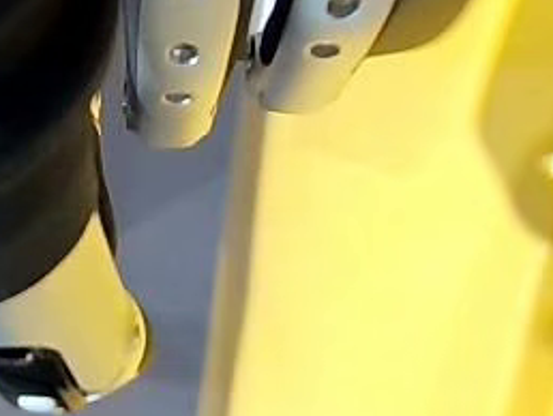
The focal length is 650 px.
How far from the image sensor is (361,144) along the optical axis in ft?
0.468

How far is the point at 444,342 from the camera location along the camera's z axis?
5.80 inches

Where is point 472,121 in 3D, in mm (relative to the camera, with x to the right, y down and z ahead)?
(29, -13, 109)

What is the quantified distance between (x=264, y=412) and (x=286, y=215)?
0.068 m

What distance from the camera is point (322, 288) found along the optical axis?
0.173 meters

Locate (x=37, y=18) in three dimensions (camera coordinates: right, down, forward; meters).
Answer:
(-0.020, -0.016, 0.051)

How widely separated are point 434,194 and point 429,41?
1.09 inches

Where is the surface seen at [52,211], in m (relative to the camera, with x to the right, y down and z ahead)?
(-0.025, 0.000, 0.071)

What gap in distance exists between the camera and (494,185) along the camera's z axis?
4.27 inches

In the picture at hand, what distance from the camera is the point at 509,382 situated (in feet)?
0.322

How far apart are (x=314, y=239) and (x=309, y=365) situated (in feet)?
0.131

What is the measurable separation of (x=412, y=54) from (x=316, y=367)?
9.6cm

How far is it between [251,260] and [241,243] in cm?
1.5

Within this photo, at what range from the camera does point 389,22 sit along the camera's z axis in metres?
0.129

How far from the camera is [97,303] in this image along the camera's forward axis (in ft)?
0.296

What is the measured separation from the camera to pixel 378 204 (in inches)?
5.75

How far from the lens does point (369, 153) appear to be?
0.464ft

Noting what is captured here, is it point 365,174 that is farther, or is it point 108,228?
point 365,174
